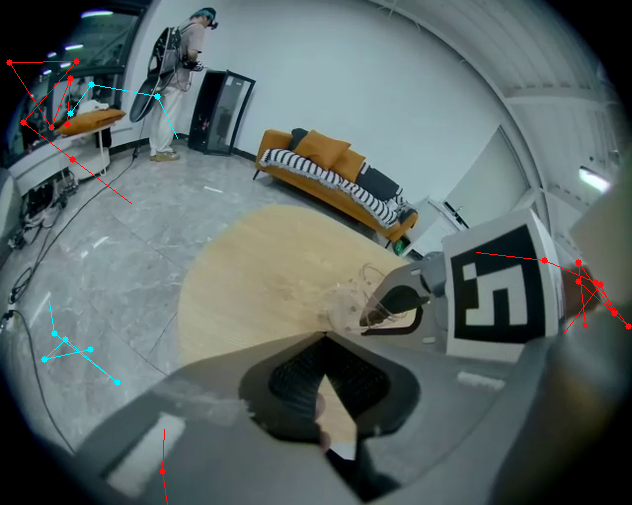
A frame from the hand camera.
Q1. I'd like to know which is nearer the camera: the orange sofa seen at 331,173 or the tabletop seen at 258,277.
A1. The tabletop.

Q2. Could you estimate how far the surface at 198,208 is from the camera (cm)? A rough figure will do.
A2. 78 centimeters.

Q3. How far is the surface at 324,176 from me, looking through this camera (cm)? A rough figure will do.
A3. 120 centimeters.

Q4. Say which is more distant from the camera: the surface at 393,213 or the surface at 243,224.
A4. The surface at 393,213.

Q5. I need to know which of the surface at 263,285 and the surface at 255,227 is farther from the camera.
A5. The surface at 255,227.

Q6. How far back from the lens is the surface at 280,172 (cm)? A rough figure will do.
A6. 120 centimeters.

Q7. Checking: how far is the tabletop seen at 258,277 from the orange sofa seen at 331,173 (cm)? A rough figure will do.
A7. 136 centimeters.

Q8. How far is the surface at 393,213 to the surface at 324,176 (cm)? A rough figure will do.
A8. 76 centimeters.

